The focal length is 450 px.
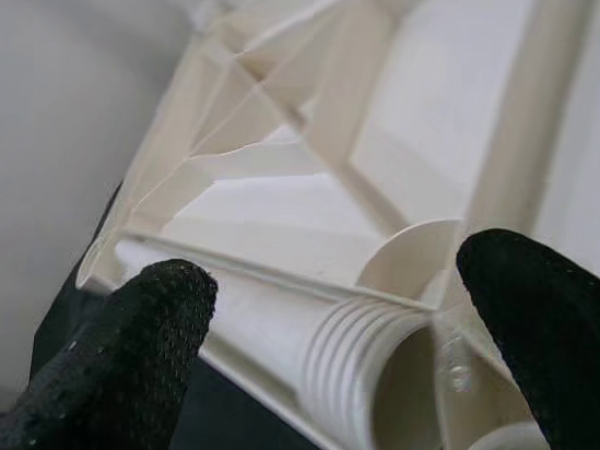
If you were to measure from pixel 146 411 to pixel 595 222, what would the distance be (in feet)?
0.439

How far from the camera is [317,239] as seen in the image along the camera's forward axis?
239mm

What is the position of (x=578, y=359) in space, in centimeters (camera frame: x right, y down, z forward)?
(4.1, 2.0, 6.4)

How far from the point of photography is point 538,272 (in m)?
0.074

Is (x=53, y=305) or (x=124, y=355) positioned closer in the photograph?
(x=124, y=355)

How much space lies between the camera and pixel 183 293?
0.286 ft

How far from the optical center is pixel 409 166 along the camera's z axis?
0.705 feet

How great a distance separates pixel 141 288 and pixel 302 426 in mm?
99

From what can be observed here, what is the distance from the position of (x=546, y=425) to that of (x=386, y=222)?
0.137 metres

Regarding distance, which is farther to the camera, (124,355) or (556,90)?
(556,90)

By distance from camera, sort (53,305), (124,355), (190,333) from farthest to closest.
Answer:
1. (53,305)
2. (190,333)
3. (124,355)

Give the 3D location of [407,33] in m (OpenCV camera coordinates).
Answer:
(0.064, -0.114, 0.265)

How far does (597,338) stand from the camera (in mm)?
60

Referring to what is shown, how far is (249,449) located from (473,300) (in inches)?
6.01

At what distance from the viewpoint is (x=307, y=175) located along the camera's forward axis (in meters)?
0.271

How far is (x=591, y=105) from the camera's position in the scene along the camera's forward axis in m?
0.154

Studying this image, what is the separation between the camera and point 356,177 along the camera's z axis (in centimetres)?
24.2

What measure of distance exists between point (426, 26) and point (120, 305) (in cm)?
24.3

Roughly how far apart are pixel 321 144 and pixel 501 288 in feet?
0.595

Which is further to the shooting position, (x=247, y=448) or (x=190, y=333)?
(x=247, y=448)

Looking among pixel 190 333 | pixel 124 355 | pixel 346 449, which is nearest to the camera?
pixel 124 355

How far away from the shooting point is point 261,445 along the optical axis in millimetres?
200

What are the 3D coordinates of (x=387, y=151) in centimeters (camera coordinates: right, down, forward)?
(4.7, -3.9, 23.4)
